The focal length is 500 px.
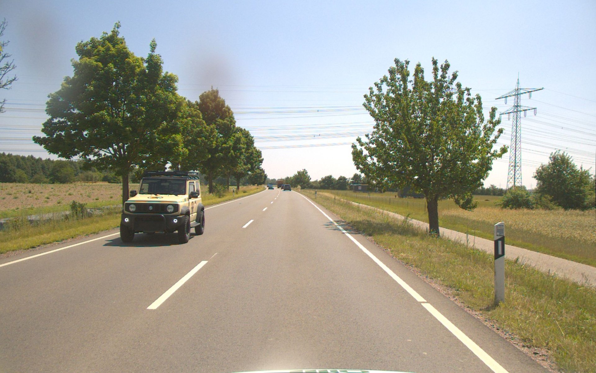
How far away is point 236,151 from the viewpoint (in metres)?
56.7

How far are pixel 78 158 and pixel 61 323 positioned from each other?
84.4 feet

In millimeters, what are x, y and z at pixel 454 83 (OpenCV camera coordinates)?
(6065, -3819, 20097)

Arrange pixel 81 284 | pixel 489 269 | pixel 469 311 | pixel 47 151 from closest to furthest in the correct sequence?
pixel 469 311 → pixel 81 284 → pixel 489 269 → pixel 47 151

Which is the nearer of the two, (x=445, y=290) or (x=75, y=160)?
(x=445, y=290)

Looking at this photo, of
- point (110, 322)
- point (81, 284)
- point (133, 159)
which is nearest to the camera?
point (110, 322)

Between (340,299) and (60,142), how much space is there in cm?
2446

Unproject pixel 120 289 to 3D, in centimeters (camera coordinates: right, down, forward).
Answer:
(-265, 147, 727)

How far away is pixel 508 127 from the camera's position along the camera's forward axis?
18854 mm

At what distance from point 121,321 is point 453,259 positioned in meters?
7.69

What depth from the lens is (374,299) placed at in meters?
6.79

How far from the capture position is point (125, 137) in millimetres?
25598

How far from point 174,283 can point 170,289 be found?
0.41m

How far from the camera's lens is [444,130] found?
19333 mm

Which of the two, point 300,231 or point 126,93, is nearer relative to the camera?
point 300,231

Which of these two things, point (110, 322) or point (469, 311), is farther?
point (469, 311)

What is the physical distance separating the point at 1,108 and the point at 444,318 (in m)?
15.1

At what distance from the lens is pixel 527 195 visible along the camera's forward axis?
169 ft

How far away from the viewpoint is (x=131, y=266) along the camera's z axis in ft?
30.2

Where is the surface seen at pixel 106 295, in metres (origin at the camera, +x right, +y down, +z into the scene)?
(-2.69, 1.46, 6.85)

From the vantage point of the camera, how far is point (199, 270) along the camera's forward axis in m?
8.91

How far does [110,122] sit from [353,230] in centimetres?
1471

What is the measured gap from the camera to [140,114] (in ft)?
85.4
